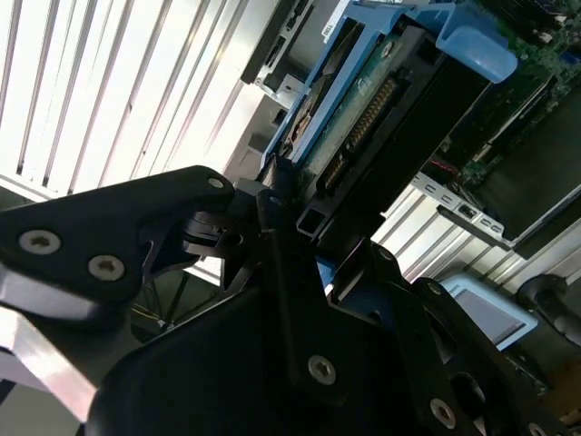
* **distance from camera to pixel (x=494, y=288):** 25.4 inches
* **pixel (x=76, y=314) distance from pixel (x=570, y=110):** 21.6 inches
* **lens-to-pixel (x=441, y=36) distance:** 3.7 inches
